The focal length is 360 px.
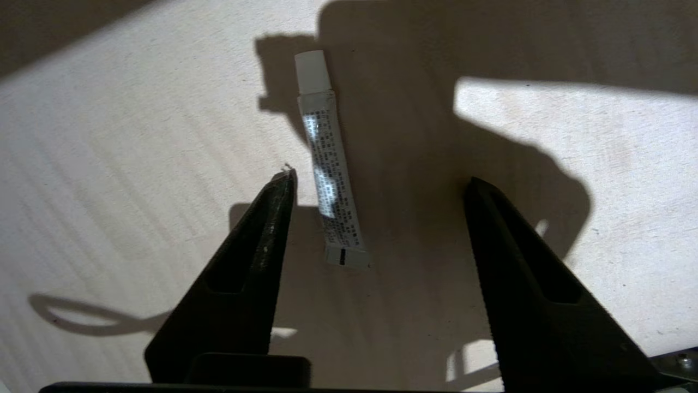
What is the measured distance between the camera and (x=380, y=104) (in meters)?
0.118

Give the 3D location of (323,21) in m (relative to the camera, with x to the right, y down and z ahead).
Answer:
(-0.008, -0.057, 0.111)

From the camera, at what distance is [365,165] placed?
124mm

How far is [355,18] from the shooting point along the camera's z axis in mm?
110

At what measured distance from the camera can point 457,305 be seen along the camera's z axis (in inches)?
5.50

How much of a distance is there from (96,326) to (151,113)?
0.330ft

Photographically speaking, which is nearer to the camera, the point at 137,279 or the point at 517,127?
the point at 517,127

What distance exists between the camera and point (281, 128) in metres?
0.122

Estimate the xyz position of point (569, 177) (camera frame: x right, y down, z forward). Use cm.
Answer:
(7.6, -0.9, 12.1)

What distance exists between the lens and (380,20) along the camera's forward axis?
109 millimetres

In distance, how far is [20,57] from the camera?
0.121 metres

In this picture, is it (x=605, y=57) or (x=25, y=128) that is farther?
(x=25, y=128)

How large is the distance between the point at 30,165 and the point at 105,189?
1.16 inches

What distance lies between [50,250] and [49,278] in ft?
0.045

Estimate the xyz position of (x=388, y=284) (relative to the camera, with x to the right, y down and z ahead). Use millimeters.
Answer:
(16, 32, 139)

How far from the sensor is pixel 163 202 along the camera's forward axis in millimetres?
134

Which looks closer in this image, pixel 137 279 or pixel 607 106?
pixel 607 106

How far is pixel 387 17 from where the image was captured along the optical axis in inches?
4.29

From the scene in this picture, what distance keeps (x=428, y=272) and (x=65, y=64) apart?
0.148 metres

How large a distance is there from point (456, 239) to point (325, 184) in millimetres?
52

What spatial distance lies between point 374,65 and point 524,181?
65 mm
